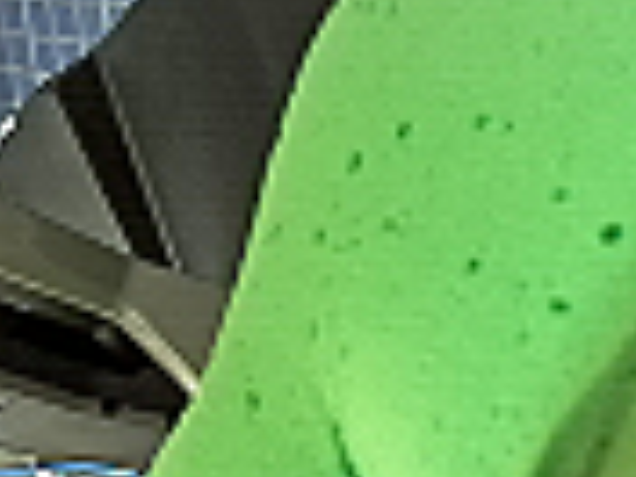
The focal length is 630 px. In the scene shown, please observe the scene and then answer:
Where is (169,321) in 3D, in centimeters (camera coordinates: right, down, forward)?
(-6.5, 3.7, 27.8)

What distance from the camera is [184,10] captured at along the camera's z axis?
43.3 centimetres

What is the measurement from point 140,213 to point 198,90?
0.368 ft

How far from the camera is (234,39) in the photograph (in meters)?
0.41

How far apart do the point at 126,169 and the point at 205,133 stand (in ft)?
0.28

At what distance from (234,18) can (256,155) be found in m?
0.09

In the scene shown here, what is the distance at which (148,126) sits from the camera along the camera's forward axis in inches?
19.11

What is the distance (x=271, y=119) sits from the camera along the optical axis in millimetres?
403

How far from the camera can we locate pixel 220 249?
1.526 feet

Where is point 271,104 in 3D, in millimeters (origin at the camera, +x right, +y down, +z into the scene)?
(-29, -84, 401)

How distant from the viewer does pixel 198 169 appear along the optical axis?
0.46m

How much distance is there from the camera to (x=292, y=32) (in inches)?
13.44

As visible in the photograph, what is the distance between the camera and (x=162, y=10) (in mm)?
446

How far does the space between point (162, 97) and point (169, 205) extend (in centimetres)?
8.1

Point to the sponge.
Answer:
(545, 227)
